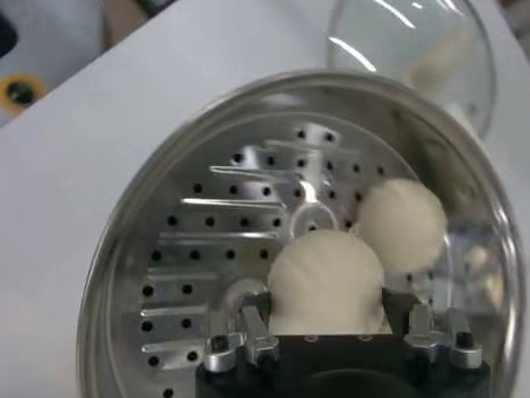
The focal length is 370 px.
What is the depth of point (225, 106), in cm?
19.7
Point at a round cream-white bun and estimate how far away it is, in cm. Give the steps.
Position in the image: (401, 214)
Endpoints: (375, 185), (432, 264)
Span in the image = sqrt((432 - 375)^2 + (264 - 185)^2) = 97 px
Real span: about 7.8 cm
Depth = focal length * real span / span in the image = 370 * 7.8 / 97 = 29.8 cm
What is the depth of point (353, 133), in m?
0.310
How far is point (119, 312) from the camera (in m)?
0.228
